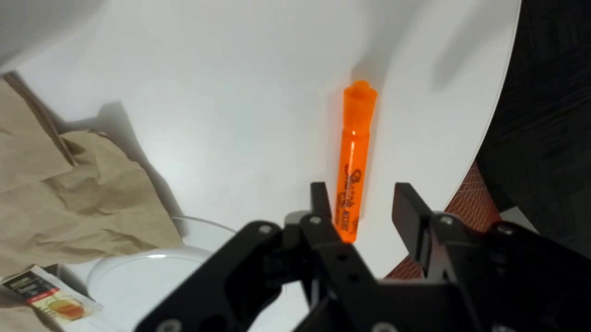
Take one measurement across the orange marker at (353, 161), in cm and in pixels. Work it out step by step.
True span ≈ 1.7 cm
Edges: (339, 159), (366, 163)
Apparent span = sqrt((366 - 339)^2 + (163 - 159)^2) = 27 px
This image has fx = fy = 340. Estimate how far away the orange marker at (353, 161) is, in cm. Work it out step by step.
Distance from the camera = focal length * true span / apparent span = 340 * 1.7 / 27 = 21.4 cm
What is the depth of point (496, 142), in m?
1.08
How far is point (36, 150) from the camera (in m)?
0.19
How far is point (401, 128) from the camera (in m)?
0.21
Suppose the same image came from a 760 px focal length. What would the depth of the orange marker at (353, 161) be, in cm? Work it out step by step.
Distance from the camera = focal length * true span / apparent span = 760 * 1.7 / 27 = 47.9 cm
